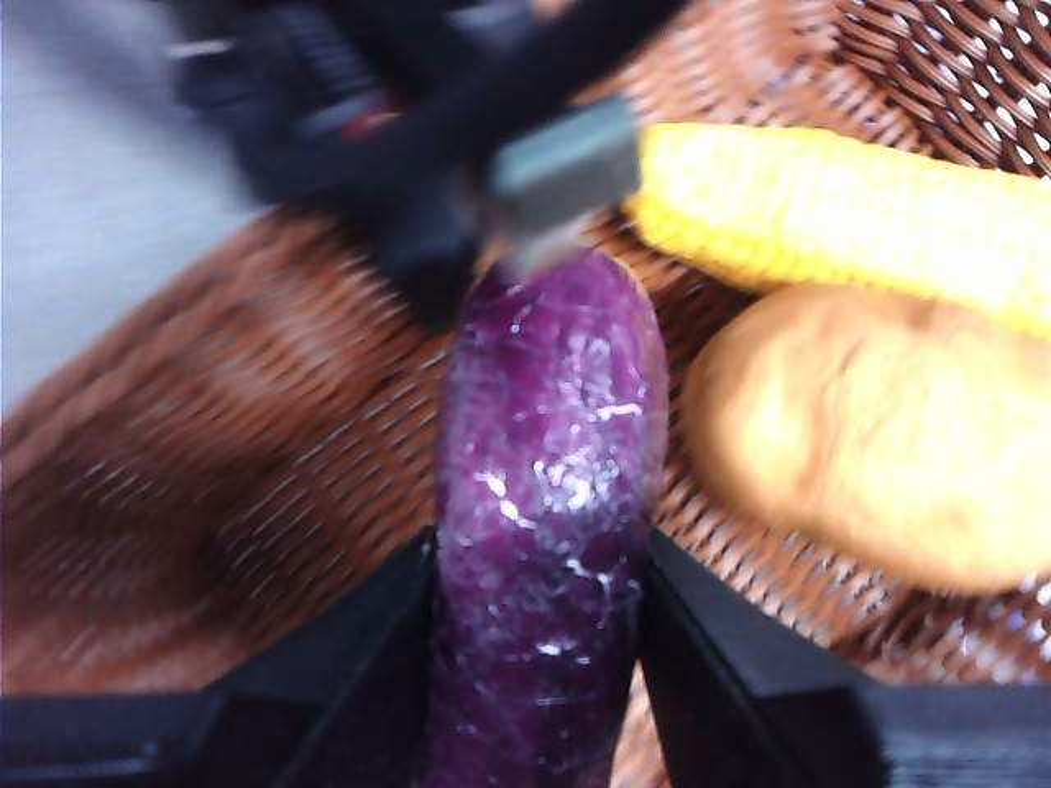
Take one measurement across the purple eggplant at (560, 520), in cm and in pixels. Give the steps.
Real span ~ 2.9 cm
Opposite edges: (437, 513), (647, 526)
Span in pixels = sqrt((647 - 437)**2 + (526 - 513)**2) = 210 px
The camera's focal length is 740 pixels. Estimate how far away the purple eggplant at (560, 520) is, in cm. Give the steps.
Distance = focal length * real span / span in pixels = 740 * 2.9 / 210 = 10.2 cm
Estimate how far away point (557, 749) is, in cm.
10.2
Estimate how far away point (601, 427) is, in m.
0.097
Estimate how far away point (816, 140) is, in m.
0.190
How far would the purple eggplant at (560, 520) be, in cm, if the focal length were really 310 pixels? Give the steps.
Distance = focal length * real span / span in pixels = 310 * 2.9 / 210 = 4.3 cm
